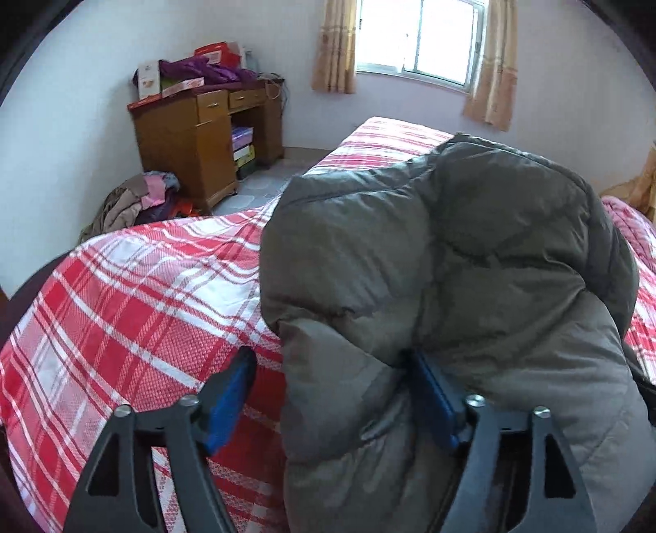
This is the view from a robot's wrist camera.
Q1. Quick one: depth of the wooden desk near column 197, row 135, in millimetres? No need to be exact.
A1. 997 mm

Q2. Depth-wise, the surface at column 497, row 247 or the surface at column 401, row 80: which comes first?
A2. The surface at column 497, row 247

Q3. what is distance of the surface at column 370, row 251 to the camera
[millimetres] No need to be exact.
A3. 109 mm

Q4. What's the camera depth reading for the surface at column 305, row 292, in millimetres? No need to be exact.
A4. 108 mm

Q5. Are the camera and the surface at column 268, row 448 separated by more than 150 mm?
A5. Nope

